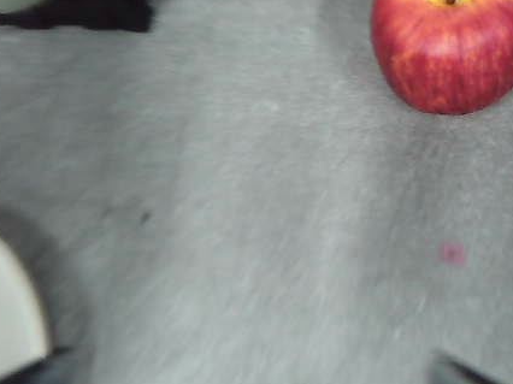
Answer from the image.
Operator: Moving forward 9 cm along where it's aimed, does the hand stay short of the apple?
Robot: Yes.
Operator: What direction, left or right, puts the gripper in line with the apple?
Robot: Right.
